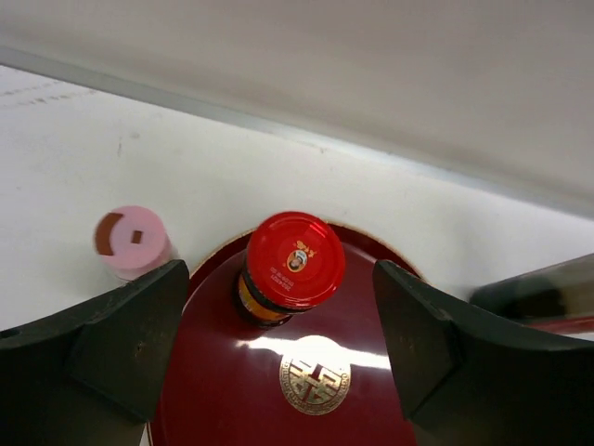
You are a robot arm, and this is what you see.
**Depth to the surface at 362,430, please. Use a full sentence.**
The distance between the lens and the surface at 362,430 is 33.7 cm.

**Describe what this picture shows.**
A gripper's two dark fingers reach towards a red-lidded jar on a dark red round plate with a gold emblem, with a pink-topped item to the left and a blurry dark object to the right on a white surface.

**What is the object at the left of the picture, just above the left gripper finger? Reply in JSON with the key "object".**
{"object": "small container with a pink top"}

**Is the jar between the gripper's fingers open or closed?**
The jar is closed, with its lid on.

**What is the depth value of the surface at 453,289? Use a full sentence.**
The surface at 453,289 is at a depth of 42.3 cm.

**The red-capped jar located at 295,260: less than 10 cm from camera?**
nope

